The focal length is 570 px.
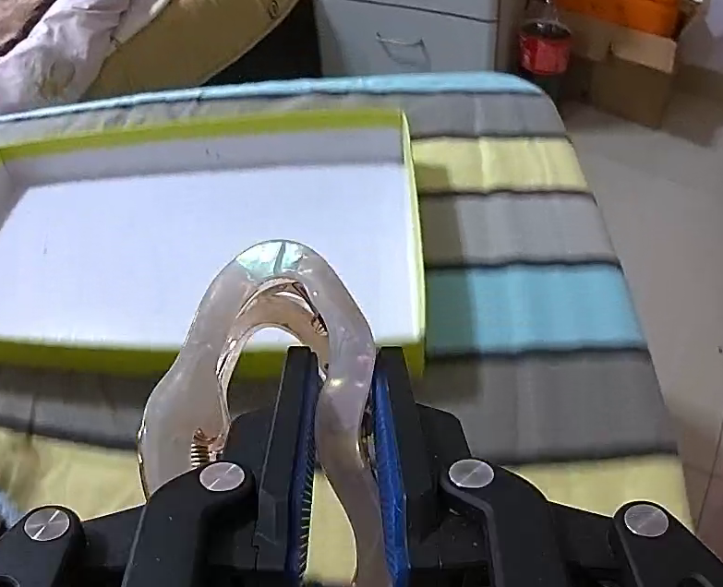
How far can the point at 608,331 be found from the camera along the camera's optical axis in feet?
0.818

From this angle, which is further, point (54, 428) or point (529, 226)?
point (529, 226)

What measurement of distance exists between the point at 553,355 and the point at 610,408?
0.119 ft

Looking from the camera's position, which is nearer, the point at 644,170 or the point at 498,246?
the point at 498,246

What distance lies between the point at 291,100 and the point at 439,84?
10.6cm

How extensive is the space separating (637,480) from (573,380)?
5.4 cm

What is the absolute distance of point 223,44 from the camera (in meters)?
0.920

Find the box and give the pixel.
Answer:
(407, 342)

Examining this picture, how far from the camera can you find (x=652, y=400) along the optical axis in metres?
0.226

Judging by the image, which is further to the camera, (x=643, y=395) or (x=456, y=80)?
(x=456, y=80)

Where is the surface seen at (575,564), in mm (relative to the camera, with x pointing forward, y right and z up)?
(67, 29, -37)

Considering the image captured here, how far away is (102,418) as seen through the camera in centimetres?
23.8

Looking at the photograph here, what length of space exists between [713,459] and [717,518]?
0.090m

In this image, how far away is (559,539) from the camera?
7.1cm

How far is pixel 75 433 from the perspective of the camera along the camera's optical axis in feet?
0.763

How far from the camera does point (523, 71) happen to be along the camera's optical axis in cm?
105.4

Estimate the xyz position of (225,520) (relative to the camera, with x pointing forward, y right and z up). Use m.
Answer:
(0.072, -0.018, -0.032)

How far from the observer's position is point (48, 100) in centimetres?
62.6
